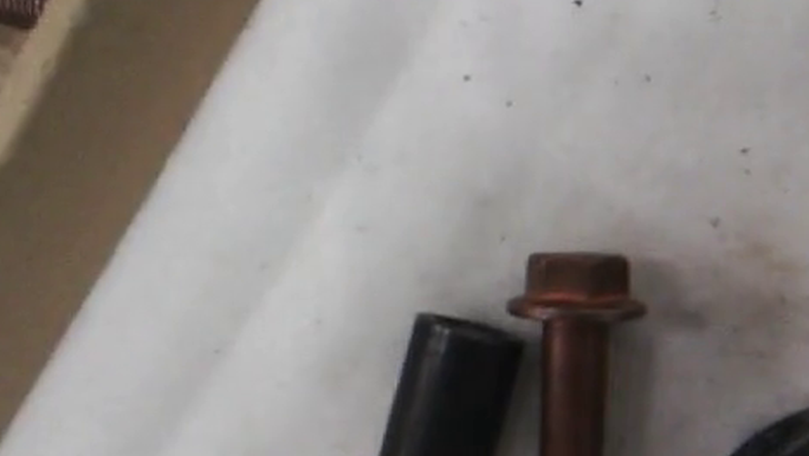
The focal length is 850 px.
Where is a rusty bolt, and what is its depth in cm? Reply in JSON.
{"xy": [574, 437], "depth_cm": 12.5}
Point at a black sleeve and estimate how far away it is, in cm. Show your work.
Location: (444, 430)
Endpoints: (389, 421), (496, 450)
Span in pixels = √((496 - 389)² + (450 - 421)²) = 111 px
True span ≈ 1.7 cm
Distance from the camera = focal length × true span / span in pixels = 850 × 1.7 / 111 = 13.0 cm
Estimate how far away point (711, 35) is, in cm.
12.8
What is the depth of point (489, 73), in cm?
13.7
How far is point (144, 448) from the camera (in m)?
0.16
